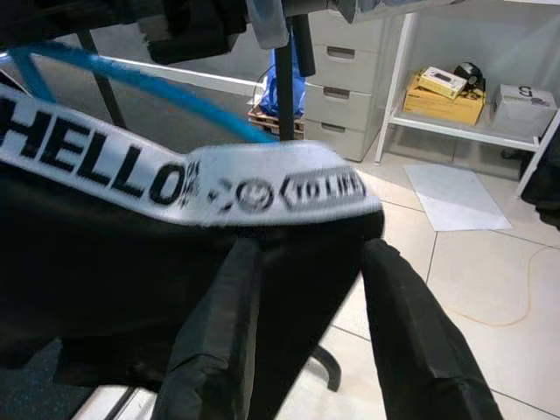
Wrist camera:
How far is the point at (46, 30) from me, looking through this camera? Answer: Estimated at 15 cm.
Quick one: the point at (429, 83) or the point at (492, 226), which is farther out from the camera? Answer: The point at (429, 83), by depth.
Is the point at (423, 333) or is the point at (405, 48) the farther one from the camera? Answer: The point at (405, 48) sits farther back.
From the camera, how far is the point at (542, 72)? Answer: Close to 134 cm.
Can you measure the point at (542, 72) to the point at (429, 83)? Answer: Somewhere around 42 cm.
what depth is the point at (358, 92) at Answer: 130 cm or so.
